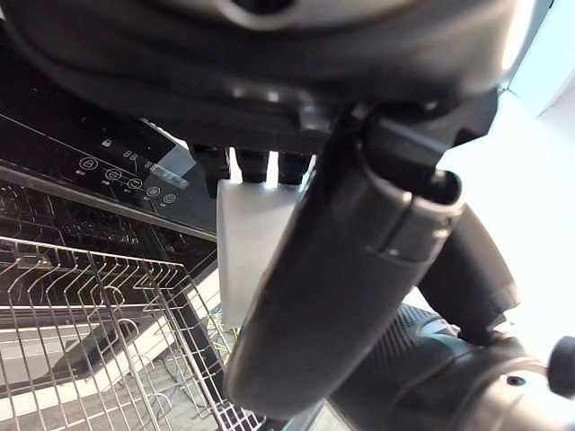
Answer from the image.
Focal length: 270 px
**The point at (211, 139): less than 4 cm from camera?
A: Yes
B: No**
B

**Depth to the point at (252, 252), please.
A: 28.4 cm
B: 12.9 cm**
B

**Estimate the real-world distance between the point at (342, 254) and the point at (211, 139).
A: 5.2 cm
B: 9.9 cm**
A

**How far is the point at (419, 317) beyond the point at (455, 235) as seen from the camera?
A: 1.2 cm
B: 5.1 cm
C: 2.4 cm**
C

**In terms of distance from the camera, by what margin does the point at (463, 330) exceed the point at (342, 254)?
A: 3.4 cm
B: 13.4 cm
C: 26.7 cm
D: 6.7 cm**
D

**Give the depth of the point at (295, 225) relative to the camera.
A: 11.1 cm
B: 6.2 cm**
B

